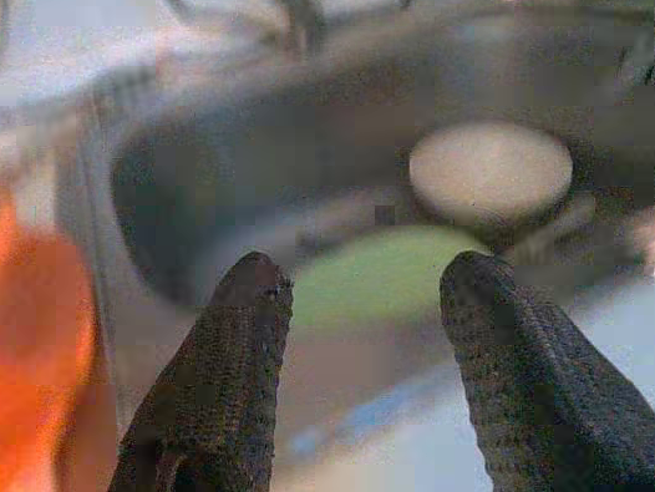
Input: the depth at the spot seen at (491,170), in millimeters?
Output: 555 millimetres.
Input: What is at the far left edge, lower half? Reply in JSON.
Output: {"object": "blurry bright orange object"}
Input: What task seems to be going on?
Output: The gripper seems to be handling or reaching for dishes in a sink.
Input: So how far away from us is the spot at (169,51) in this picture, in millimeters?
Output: 517 millimetres.
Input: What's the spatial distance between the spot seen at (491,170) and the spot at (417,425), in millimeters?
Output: 450 millimetres.
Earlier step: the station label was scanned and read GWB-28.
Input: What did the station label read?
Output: The station label read GWB-28.
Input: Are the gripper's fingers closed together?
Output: No, they're apart.
